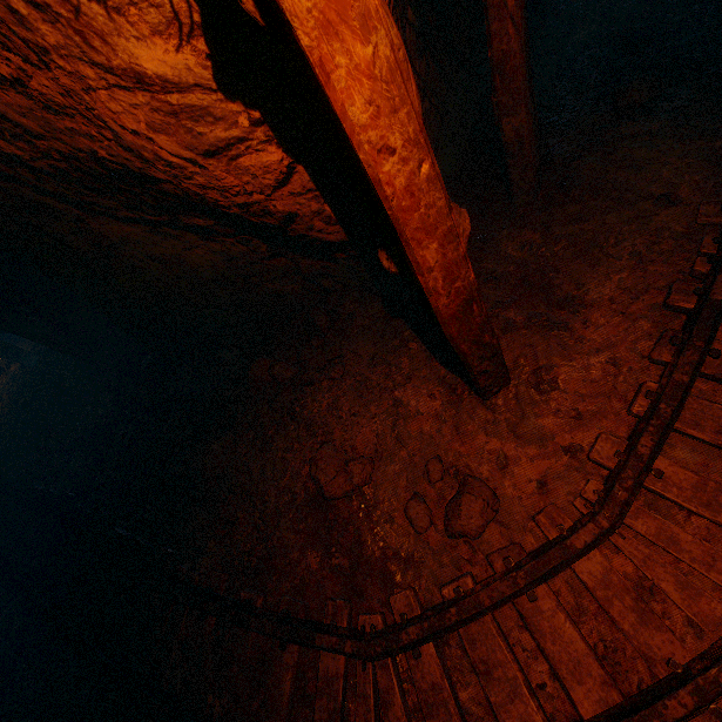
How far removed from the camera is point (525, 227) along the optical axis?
3.42 metres

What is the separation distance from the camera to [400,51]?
45.9 inches

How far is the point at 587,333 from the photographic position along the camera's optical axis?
2769 millimetres

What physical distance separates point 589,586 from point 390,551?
124 cm

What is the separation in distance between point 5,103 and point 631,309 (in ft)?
13.5

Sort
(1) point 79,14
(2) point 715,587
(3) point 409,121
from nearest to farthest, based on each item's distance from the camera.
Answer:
1. (3) point 409,121
2. (1) point 79,14
3. (2) point 715,587

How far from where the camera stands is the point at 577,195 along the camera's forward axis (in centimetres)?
320

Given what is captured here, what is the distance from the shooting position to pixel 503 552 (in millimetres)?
2351

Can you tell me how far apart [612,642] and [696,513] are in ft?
2.76

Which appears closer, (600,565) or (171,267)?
(600,565)

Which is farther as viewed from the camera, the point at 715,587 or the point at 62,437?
the point at 62,437

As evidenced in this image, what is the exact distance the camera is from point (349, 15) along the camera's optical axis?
2.86ft

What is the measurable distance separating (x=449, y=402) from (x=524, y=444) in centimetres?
64

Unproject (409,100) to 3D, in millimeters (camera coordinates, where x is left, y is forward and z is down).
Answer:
(-136, 1059, -733)

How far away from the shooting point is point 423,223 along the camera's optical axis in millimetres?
1382

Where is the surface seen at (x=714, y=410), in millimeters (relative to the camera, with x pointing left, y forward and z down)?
(-2060, 2185, 289)

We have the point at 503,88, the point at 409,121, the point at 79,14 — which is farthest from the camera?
the point at 503,88

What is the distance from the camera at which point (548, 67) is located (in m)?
4.05

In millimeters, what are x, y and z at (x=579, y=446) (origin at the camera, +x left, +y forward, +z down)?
(-1470, 2523, 578)

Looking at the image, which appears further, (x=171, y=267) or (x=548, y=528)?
(x=171, y=267)

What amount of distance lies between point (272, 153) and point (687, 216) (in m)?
2.96

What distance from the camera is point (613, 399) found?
253 cm

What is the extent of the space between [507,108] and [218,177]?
2.15 m
